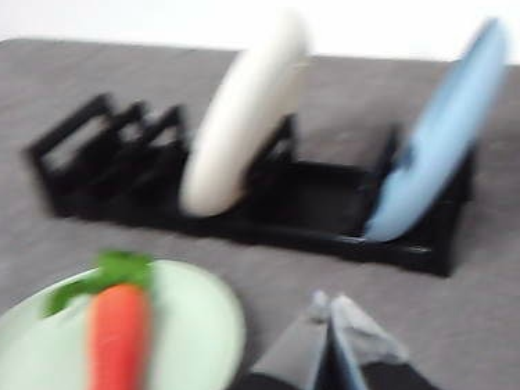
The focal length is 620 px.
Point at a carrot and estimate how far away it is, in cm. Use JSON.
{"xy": [118, 310], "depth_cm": 45.6}
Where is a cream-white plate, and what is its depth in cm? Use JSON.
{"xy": [17, 386], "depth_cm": 45.0}
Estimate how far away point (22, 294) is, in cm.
53.5
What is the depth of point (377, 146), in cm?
66.9
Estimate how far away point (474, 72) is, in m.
0.408
